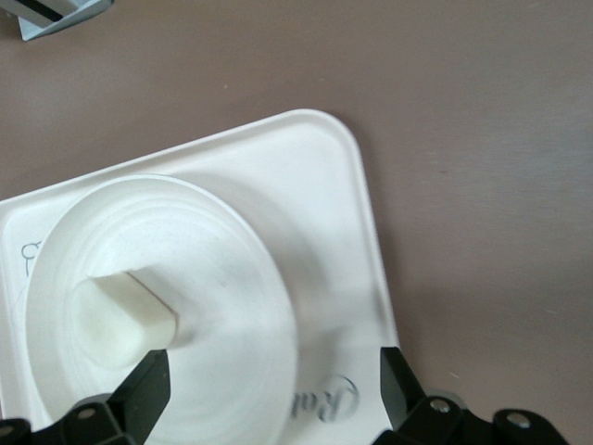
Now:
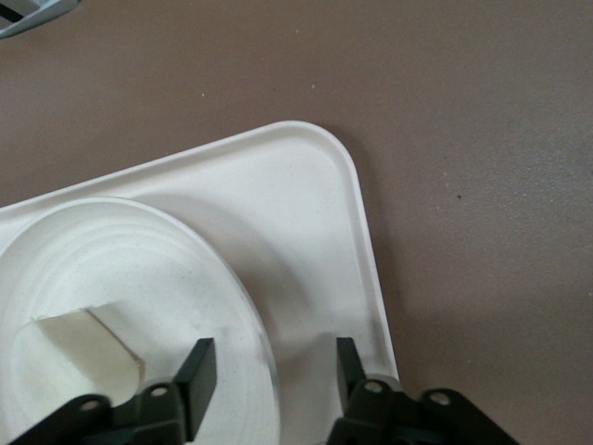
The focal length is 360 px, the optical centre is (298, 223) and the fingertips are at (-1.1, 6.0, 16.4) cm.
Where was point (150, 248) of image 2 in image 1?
[182, 219]
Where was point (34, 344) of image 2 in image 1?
[92, 297]
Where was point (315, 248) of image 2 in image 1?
[325, 218]
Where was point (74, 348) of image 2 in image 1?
[123, 300]
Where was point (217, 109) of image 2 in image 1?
[238, 99]
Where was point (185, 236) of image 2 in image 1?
[217, 208]
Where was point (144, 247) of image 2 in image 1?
[176, 218]
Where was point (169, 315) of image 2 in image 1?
[199, 275]
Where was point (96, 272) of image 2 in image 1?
[135, 240]
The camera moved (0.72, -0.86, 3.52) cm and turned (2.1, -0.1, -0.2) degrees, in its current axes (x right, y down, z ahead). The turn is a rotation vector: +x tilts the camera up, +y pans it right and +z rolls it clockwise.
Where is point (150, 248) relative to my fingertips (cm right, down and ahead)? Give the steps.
Match in image 1: (182, 219)
Lens distortion: small
Without the rotation = (182, 219) rotated by (-2.1, 0.1, 0.2) degrees = (183, 232)
Shift in x = 183 − 150 = 33 px
Pixels from centre = 183 − 298 = -115 px
Depth = (focal length × move right − pixels from centre × move ahead) ÷ shift = (360 × 0.72 − (-115) × 3.52) ÷ 33 = (259.2 − (-404.8)) ÷ 33 = 664 ÷ 33 = 20.1 cm
Right of the camera = (x − centre x) × depth ÷ focal length = (150 − 298) × 20.1 ÷ 360 = -8.3 cm
Down from the camera = (y − centre y) × depth ÷ focal length = (248 − 223) × 20.1 ÷ 360 = 1.4 cm
From the fingertips = (right, down, depth) − fingertips = (-8.3, 1.4, 20.1) − (-1.1, 6.0, 16.4) = (-7.2, -4.6, 3.7) cm
Would the fingertips close on that exact spot? no
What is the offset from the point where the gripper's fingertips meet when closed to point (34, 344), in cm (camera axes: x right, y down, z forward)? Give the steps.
Match in image 1: (92, 297)
Lens distortion: small
Without the rotation = (92, 297) rotated by (-2.1, 0.1, 0.2) degrees = (91, 310)
Shift in x = 91 − 34 = 57 px
Pixels from centre = 91 − 298 = -207 px
Depth = (focal length × move right − pixels from centre × move ahead) ÷ shift = (360 × 0.72 − (-207) × 3.52) ÷ 57 = (259.2 − (-728.64)) ÷ 57 = 987.84 ÷ 57 = 17.3 cm
Right of the camera ≈ -12.9 cm
Down from the camera ≈ 5.9 cm
From the fingertips = (right, down, depth) − fingertips = (-12.9, 5.9, 17.3) − (-1.1, 6.0, 16.4) = (-11.8, -0.1, 0.9) cm
Would the fingertips close on that exact spot? no
